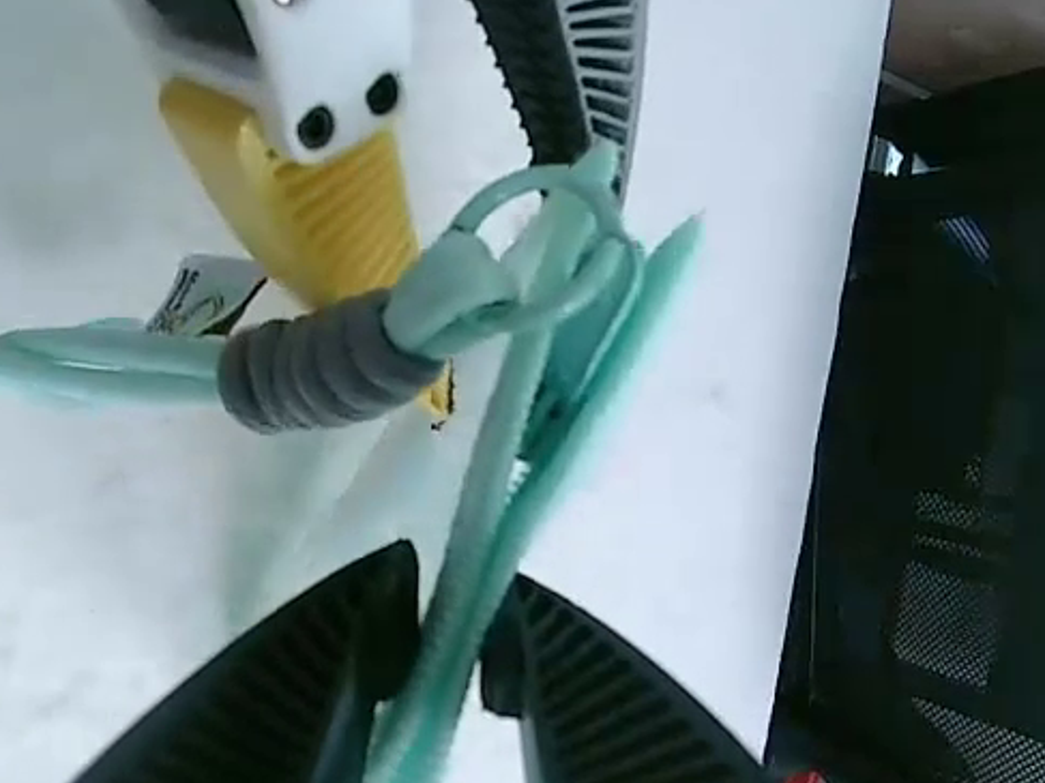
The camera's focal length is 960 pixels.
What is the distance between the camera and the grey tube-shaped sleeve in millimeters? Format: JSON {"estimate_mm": 125}
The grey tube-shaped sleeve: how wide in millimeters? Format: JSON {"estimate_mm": 15}
